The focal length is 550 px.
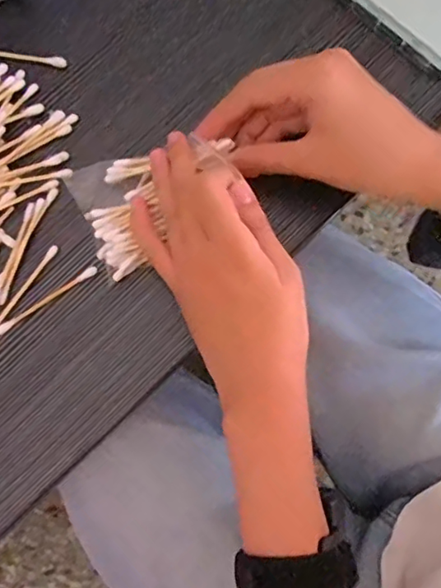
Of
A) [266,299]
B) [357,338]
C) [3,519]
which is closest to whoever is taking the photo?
[266,299]

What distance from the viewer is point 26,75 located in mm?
370

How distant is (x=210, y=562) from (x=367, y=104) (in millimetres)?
279

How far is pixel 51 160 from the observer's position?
1.147 ft

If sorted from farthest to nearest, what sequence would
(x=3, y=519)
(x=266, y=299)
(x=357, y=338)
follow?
(x=357, y=338), (x=3, y=519), (x=266, y=299)

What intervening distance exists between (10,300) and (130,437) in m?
0.113

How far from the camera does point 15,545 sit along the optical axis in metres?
0.773

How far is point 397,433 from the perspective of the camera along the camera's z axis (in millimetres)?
373

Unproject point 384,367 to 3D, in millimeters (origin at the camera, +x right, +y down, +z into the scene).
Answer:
(110, 49, 366)

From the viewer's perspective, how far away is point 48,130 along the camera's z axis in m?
0.357

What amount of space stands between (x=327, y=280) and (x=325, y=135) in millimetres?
106

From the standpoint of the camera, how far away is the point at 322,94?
293 mm

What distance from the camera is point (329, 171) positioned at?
0.311m

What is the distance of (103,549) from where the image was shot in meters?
0.349

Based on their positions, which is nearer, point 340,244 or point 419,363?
point 419,363

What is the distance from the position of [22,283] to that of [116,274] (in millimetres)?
59

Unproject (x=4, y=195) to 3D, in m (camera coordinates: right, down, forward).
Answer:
(-0.134, -0.061, 0.347)

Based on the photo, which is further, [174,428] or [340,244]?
[340,244]

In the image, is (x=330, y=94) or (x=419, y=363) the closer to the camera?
(x=330, y=94)

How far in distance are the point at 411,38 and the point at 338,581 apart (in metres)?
0.326

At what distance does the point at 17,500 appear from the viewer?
1.083ft

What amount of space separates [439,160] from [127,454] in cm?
25.0

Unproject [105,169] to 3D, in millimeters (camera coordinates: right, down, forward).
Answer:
(-70, -76, 344)
